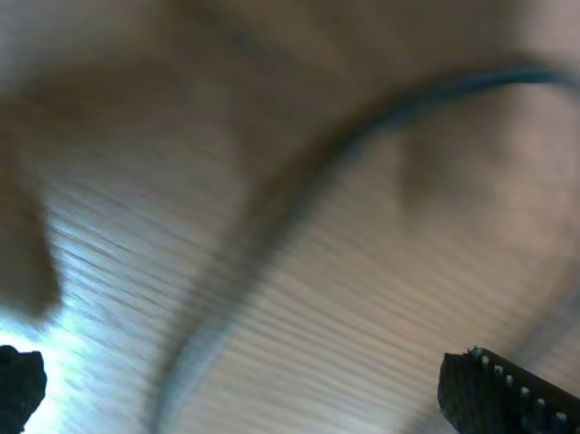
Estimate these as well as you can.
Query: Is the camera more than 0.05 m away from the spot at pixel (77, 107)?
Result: Yes.
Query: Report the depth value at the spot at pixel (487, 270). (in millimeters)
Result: 164 mm.
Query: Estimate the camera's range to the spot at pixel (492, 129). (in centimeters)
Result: 14.1 cm.
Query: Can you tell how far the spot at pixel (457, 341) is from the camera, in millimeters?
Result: 172 mm.
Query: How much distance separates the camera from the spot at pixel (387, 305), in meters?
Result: 0.150 m.
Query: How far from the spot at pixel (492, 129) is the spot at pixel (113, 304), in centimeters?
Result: 12.1 cm.
